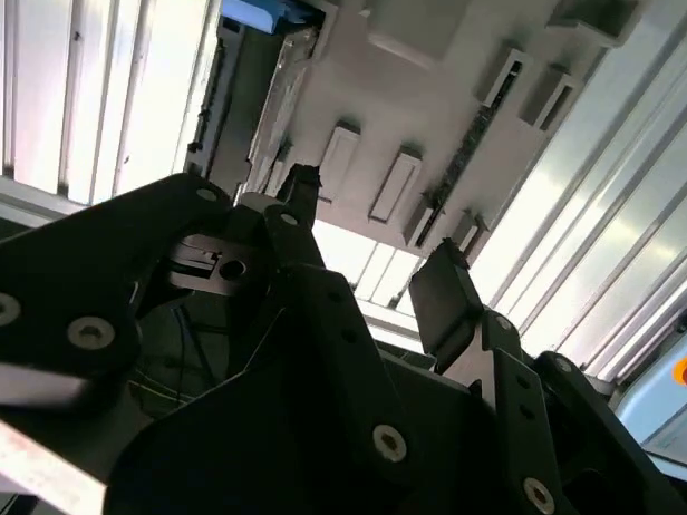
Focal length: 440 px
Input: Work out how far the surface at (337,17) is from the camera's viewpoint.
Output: approximately 10.6 in
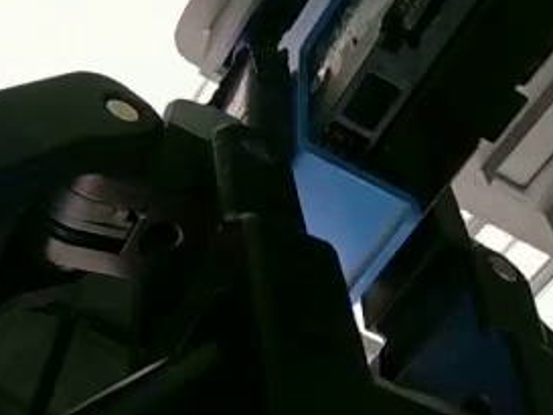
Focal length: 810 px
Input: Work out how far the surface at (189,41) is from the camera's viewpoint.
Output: approximately 10.5 in
